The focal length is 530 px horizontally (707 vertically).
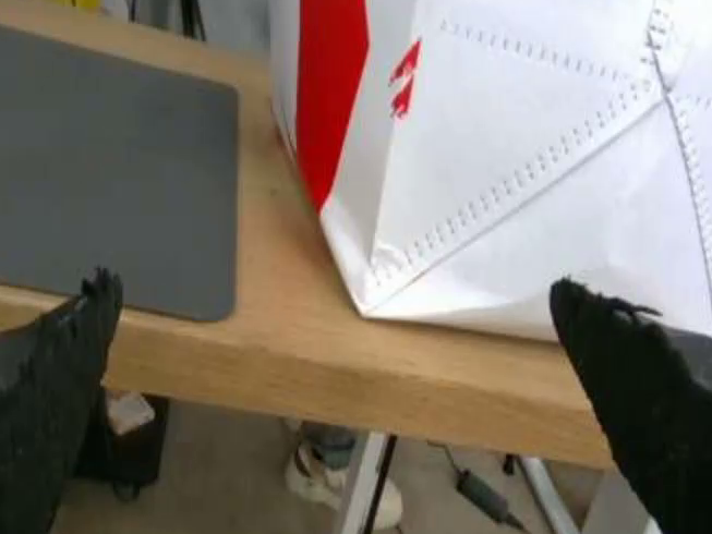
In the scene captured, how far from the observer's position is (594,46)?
0.697 feet

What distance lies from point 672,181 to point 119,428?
1.164m

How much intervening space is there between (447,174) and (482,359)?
0.191ft

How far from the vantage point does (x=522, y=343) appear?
0.249 meters

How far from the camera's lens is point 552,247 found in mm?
228

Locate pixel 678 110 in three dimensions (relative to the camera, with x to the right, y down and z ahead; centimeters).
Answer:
(12.3, -4.5, 22.4)

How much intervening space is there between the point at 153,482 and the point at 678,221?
1.177 metres

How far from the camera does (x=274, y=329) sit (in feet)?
0.641

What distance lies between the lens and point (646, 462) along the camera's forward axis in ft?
0.341

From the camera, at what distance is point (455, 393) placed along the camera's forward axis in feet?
0.668

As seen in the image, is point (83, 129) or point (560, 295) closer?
point (560, 295)

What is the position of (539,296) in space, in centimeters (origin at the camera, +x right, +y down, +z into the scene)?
(7.5, 1.0, 23.4)

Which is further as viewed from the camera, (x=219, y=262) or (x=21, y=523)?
(x=219, y=262)

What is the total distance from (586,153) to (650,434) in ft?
0.441

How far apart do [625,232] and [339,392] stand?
13.0 cm

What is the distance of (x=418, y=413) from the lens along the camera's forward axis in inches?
7.89

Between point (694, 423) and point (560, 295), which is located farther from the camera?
point (560, 295)

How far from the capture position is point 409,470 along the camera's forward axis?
1.502 m

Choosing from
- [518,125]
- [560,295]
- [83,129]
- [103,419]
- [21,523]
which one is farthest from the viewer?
[103,419]

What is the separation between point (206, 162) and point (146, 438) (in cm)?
100.5

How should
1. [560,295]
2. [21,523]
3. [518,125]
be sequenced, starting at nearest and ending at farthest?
1. [21,523]
2. [560,295]
3. [518,125]

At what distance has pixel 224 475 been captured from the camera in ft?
4.212

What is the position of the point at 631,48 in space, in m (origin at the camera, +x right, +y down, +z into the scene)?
(0.101, -0.061, 0.215)
